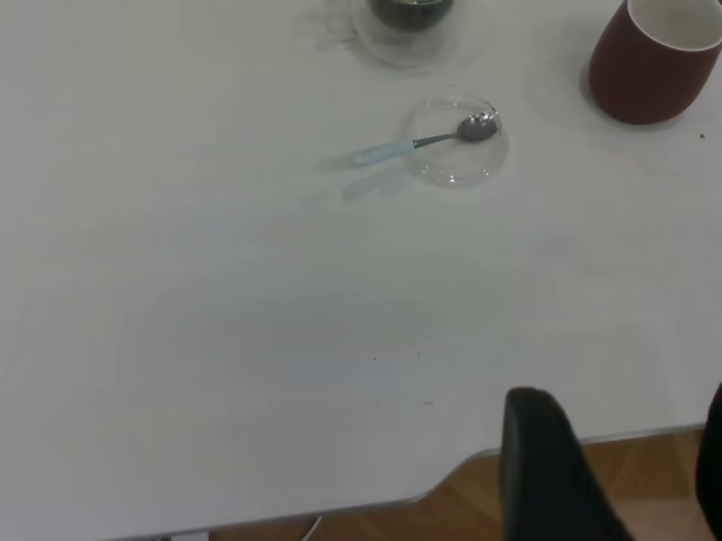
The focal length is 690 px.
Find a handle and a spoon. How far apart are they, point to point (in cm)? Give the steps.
Handle: pixel (375, 154), depth ≈ 56.0 cm
Spoon: pixel (477, 129), depth ≈ 57.3 cm
Gap in the image plane ≈ 8.8 cm
Depth gap = 57.3 - 56.0 = 1.3 cm
Total distance = sqrt(gap in the image plane^2 + depth gap^2) = sqrt(8.8^2 + 1.3^2) = 8.9 cm
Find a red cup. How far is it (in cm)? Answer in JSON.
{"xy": [656, 55], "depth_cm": 51.5}
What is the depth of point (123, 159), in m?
0.544
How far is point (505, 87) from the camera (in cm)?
59.9
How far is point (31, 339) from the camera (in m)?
0.475
